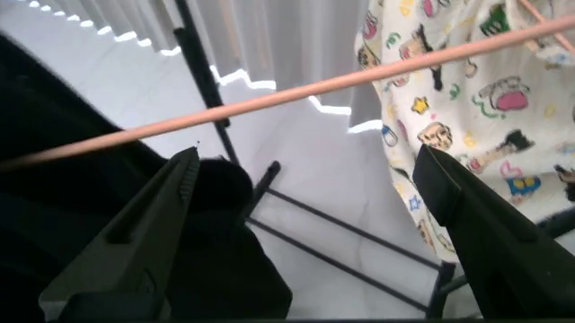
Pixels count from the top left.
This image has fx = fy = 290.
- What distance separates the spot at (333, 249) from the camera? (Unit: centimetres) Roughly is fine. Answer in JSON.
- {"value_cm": 101}
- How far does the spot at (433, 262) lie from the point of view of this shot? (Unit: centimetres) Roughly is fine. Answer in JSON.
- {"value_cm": 95}
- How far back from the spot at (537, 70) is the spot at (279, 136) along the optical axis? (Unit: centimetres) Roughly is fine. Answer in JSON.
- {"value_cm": 104}
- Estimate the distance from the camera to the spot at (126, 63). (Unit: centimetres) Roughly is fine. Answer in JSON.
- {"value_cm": 163}
